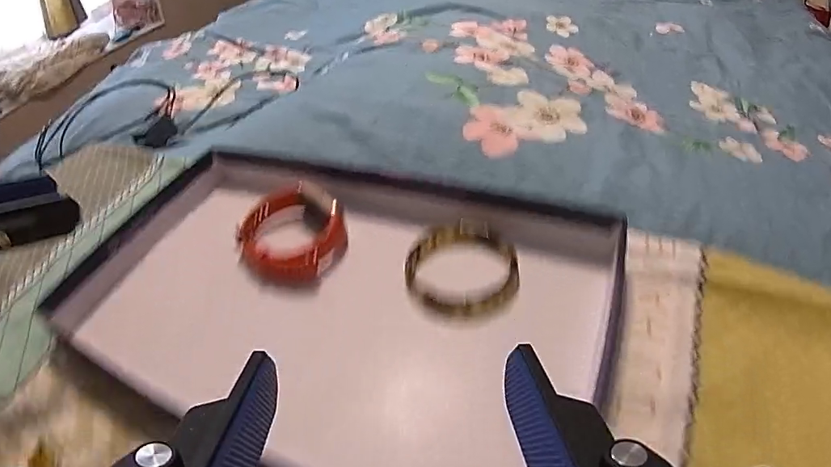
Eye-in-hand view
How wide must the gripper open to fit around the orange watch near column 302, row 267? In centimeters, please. About 6 cm.
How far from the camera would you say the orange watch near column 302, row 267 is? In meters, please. About 0.28 m.
